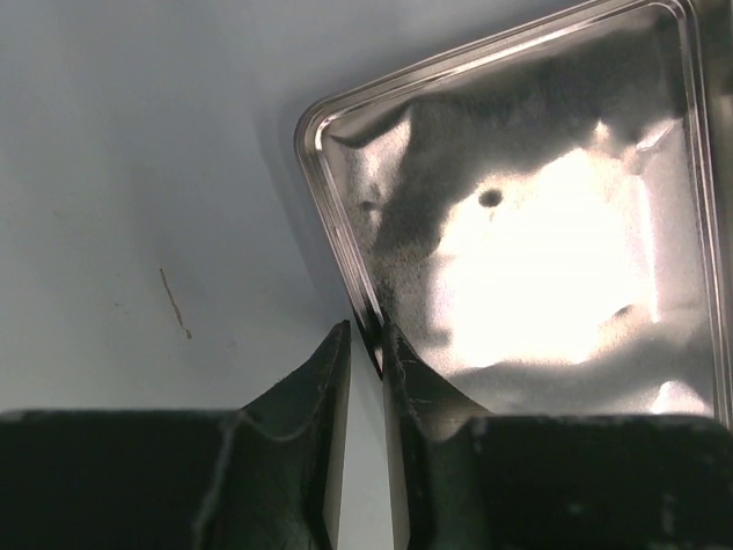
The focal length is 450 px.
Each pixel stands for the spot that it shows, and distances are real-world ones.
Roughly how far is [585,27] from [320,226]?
0.094m

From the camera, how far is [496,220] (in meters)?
0.143

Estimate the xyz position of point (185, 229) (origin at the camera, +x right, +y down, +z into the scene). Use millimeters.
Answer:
(-57, -14, 142)

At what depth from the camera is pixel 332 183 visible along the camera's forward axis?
138 mm

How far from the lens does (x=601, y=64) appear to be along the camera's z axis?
0.128m

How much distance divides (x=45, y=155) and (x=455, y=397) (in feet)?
0.446

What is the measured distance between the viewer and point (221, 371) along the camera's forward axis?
157 millimetres

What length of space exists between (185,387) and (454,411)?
0.116 metres

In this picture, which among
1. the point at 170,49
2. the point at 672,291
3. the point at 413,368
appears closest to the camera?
the point at 413,368

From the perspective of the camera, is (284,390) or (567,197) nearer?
(284,390)

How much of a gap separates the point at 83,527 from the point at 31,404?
0.169m

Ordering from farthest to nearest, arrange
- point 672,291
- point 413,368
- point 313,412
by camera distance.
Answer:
point 672,291 → point 413,368 → point 313,412

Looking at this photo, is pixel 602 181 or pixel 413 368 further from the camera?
pixel 602 181

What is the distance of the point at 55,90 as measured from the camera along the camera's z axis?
0.129m

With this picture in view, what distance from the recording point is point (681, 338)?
0.513ft

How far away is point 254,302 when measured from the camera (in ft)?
0.490

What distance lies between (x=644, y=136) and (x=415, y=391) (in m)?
0.110

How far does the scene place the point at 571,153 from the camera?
13.6cm

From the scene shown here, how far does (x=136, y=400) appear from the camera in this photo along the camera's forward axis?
161 millimetres

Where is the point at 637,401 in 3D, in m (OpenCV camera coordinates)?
(0.100, 0.046, 0.164)

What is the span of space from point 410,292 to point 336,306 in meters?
0.025

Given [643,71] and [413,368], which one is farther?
[643,71]

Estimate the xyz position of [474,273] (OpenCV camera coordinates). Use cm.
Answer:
(3.5, 0.0, 14.8)
